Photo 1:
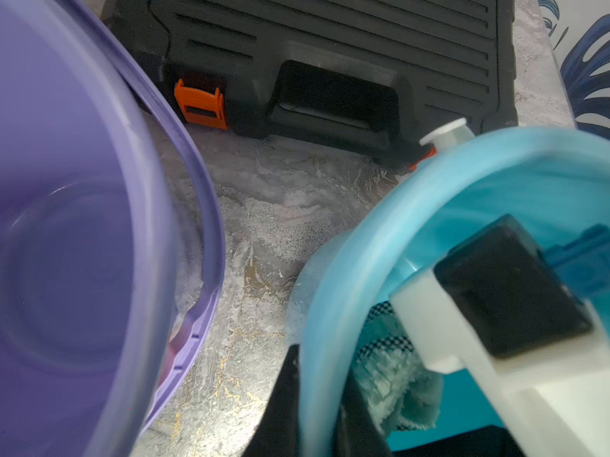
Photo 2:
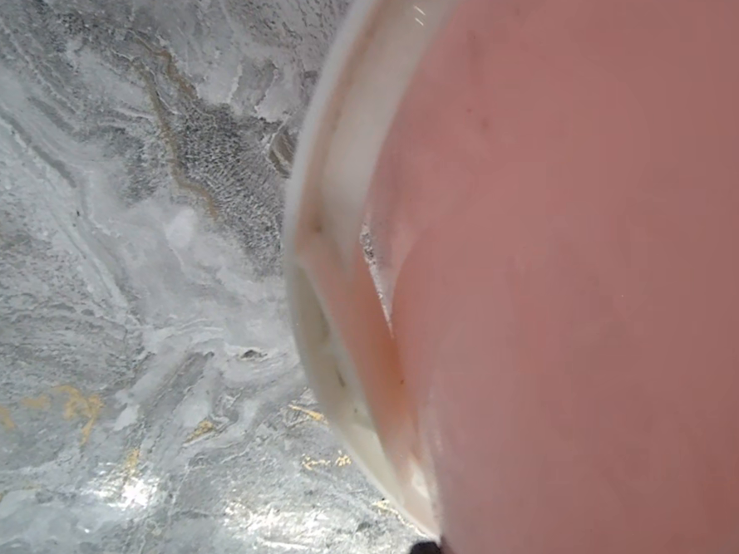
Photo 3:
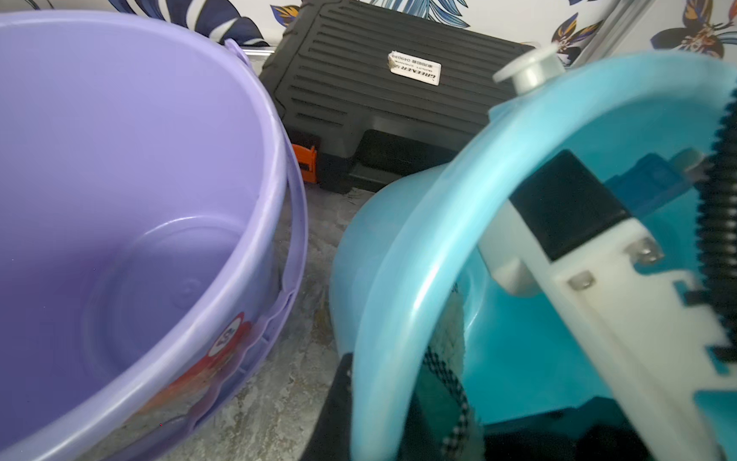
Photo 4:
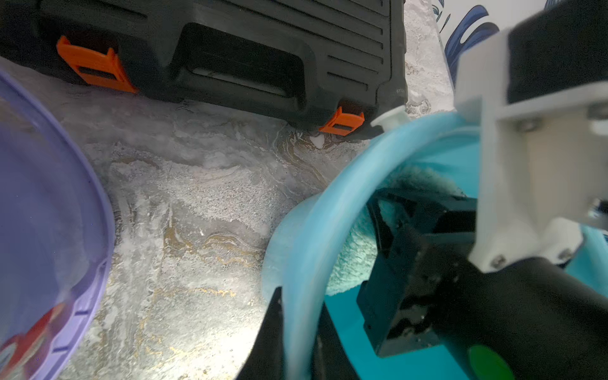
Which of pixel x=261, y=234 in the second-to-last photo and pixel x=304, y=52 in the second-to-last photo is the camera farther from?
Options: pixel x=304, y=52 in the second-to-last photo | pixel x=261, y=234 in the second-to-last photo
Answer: pixel x=304, y=52 in the second-to-last photo
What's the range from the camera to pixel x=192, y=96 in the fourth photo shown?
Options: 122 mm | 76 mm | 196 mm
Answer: 196 mm
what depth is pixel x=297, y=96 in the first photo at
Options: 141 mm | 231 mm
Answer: 231 mm
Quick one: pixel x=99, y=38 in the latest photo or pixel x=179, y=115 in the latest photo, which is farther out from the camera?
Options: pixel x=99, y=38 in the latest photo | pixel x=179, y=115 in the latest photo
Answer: pixel x=179, y=115 in the latest photo
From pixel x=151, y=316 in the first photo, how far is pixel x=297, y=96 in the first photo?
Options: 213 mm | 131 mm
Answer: 213 mm
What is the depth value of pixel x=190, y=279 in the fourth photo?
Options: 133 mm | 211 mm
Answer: 211 mm
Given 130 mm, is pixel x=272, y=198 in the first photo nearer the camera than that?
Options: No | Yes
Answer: No
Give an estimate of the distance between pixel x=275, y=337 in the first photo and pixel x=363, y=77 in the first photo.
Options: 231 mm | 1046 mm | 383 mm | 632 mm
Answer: 231 mm
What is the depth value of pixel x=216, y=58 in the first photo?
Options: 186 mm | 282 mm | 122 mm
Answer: 186 mm
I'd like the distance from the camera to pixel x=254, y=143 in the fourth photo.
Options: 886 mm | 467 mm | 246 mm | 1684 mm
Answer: 246 mm
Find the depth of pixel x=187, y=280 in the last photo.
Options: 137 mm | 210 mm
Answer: 210 mm
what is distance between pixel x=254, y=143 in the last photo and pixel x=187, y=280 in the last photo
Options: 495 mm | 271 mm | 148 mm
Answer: 148 mm
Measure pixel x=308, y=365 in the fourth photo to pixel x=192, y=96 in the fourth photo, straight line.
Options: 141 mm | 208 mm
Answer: 208 mm
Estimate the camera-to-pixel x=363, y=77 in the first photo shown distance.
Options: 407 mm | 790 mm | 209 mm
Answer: 209 mm
